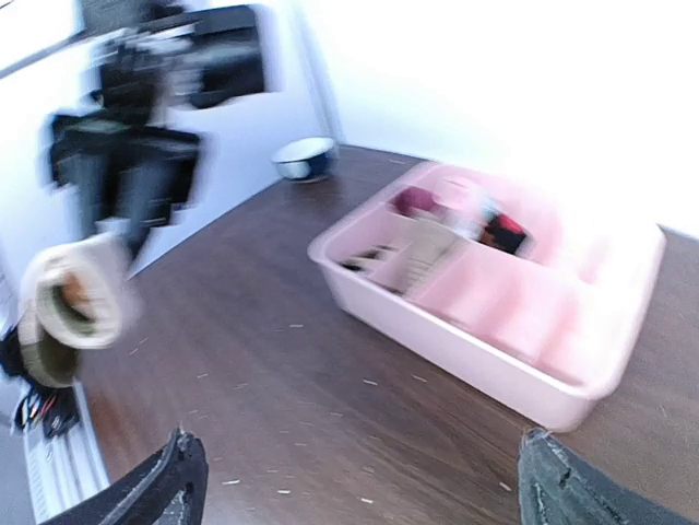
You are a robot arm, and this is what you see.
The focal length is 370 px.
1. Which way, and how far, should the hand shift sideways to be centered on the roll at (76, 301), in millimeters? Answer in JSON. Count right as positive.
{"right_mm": -105}
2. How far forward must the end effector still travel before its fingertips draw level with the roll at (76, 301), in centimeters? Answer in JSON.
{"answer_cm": 3.2}
